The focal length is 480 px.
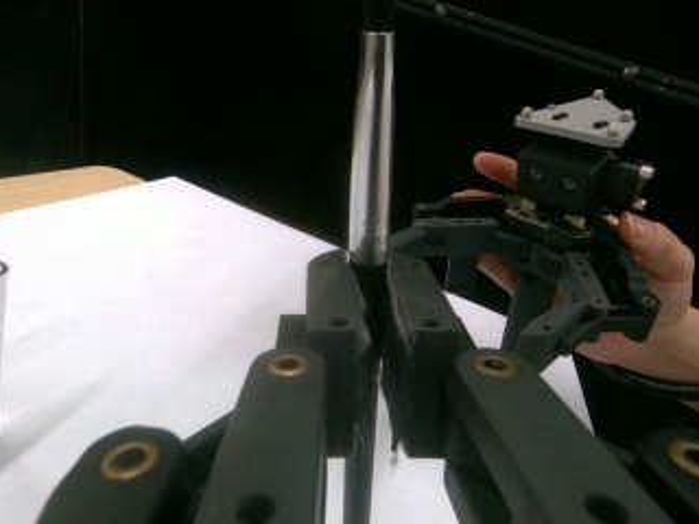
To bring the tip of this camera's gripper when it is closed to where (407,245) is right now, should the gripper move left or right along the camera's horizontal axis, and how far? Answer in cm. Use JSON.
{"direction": "right", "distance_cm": 2.9}

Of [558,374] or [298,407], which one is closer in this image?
[298,407]

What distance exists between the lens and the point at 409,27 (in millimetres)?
994

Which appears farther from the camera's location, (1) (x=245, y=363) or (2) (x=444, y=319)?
(1) (x=245, y=363)

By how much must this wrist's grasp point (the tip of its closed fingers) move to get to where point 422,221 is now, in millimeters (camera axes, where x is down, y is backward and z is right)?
(-31, -167, 40)

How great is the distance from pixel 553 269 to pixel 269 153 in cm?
94.5

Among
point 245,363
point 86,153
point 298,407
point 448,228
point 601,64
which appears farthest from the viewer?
point 86,153

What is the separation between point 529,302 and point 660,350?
0.096 meters

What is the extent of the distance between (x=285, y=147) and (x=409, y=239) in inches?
34.85

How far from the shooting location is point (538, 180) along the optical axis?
0.868 ft

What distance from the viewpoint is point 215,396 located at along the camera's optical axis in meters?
0.273

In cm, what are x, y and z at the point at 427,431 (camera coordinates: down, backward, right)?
(2.8, -8.0, 1.3)

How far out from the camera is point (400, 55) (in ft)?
3.317

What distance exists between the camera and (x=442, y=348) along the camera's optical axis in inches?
3.03

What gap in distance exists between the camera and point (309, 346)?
77mm

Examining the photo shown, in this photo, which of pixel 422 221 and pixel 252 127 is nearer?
pixel 422 221

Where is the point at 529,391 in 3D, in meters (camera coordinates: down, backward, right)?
(0.018, -0.066, 0.025)

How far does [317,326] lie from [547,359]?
5.93 inches

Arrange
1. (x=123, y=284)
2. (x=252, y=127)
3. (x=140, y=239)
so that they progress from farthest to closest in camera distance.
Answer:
(x=252, y=127), (x=140, y=239), (x=123, y=284)

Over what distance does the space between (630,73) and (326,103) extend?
582mm

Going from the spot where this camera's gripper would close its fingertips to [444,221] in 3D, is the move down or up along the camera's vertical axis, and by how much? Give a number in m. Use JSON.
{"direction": "up", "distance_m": 0.031}

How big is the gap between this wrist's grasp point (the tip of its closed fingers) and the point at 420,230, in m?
0.168

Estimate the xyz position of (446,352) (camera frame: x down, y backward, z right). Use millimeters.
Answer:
(15, -77, 15)

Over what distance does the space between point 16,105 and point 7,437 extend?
4.007 ft

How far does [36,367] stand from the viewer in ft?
0.796

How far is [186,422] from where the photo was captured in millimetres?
248

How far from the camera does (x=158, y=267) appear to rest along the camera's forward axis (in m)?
0.376
